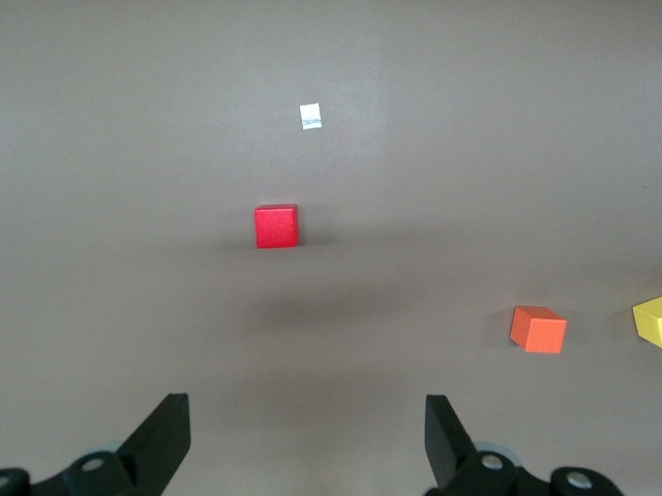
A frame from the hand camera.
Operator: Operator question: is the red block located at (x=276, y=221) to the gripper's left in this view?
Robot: yes
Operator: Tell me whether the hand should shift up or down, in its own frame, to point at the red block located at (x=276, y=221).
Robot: up
